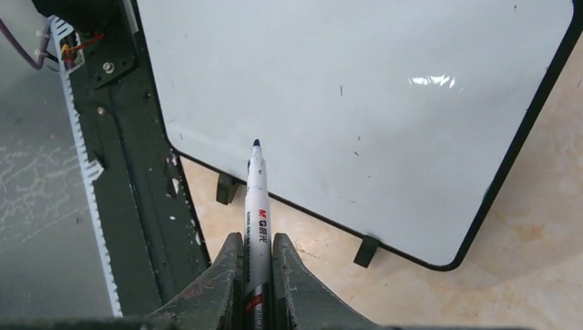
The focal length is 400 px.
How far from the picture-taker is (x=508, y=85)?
201 millimetres

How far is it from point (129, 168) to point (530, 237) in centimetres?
40.4

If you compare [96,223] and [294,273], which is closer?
[294,273]

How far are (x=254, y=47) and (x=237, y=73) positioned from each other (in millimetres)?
29

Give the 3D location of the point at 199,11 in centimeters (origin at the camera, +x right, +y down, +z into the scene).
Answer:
(-6.9, -11.3, 29.4)

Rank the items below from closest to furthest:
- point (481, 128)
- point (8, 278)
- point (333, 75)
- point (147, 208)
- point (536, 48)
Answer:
point (536, 48), point (481, 128), point (333, 75), point (147, 208), point (8, 278)

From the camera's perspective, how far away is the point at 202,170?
42.2 centimetres

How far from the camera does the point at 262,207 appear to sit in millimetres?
152

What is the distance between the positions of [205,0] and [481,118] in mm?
201

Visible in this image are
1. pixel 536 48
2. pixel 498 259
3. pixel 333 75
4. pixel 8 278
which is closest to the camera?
pixel 536 48

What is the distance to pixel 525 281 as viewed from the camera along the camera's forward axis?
311mm

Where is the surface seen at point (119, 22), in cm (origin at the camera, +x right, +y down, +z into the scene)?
(-21.5, -17.8, 49.0)

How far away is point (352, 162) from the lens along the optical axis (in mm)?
288

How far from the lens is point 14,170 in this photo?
0.506 m

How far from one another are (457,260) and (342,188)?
97 mm

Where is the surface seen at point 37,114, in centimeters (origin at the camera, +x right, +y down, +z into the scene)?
(-33.9, -6.8, 51.2)

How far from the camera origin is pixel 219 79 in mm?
325

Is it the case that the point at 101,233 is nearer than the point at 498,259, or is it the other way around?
the point at 498,259

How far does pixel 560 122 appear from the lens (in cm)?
32.6

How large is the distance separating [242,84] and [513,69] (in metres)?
0.191

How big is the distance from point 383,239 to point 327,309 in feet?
0.818

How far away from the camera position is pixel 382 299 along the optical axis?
341 millimetres

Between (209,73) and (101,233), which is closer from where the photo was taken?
(209,73)
